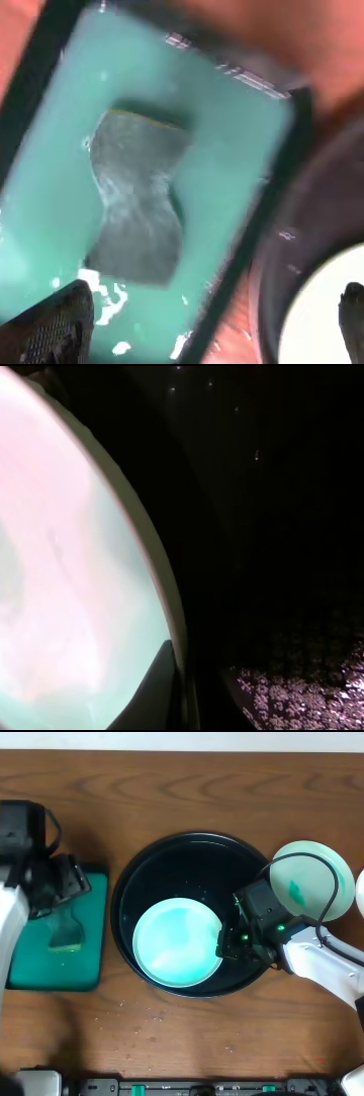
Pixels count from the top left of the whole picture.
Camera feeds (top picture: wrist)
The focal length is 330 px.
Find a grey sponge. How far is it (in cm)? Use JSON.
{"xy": [138, 197], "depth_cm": 22.9}
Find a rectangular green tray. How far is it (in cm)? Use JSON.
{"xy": [22, 182], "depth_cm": 23.4}
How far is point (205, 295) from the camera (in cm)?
26.7
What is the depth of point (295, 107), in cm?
26.1
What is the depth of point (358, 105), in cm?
27.3
